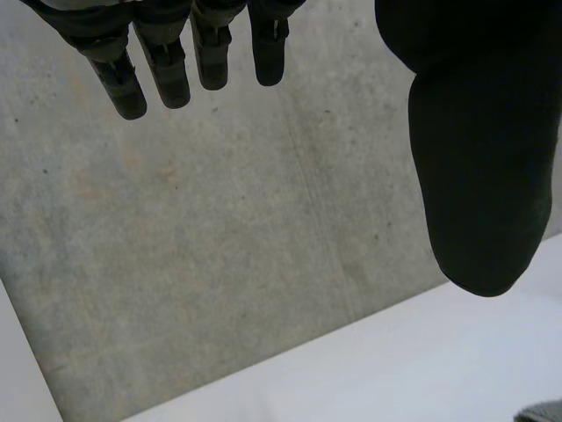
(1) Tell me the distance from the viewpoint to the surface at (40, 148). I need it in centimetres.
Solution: About 58.2 centimetres
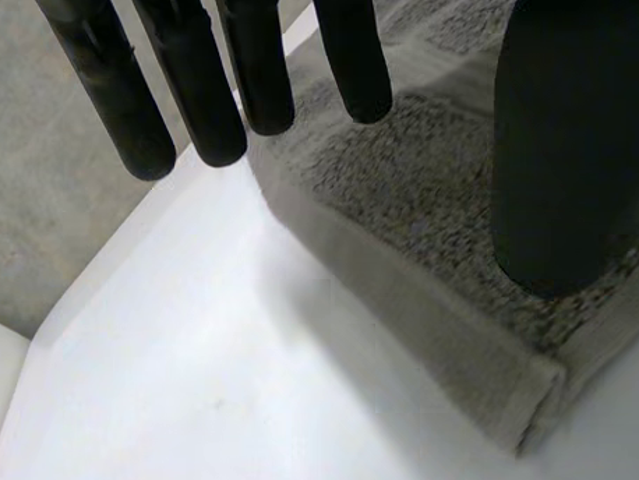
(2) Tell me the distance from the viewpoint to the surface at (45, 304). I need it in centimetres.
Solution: About 60.9 centimetres
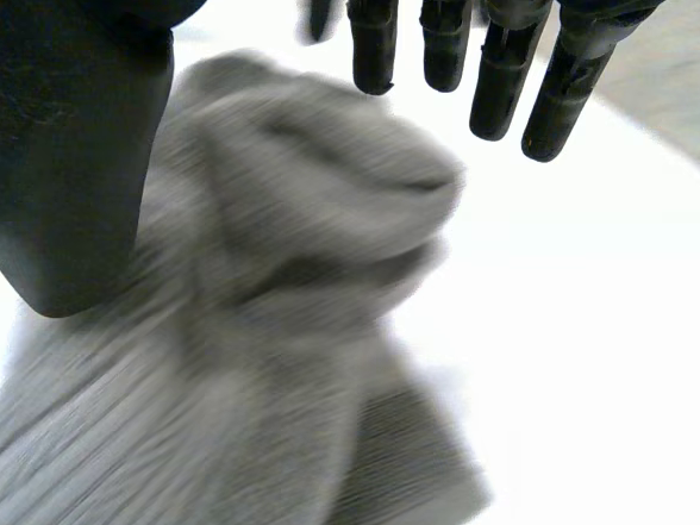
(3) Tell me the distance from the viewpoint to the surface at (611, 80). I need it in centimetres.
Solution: About 72.5 centimetres
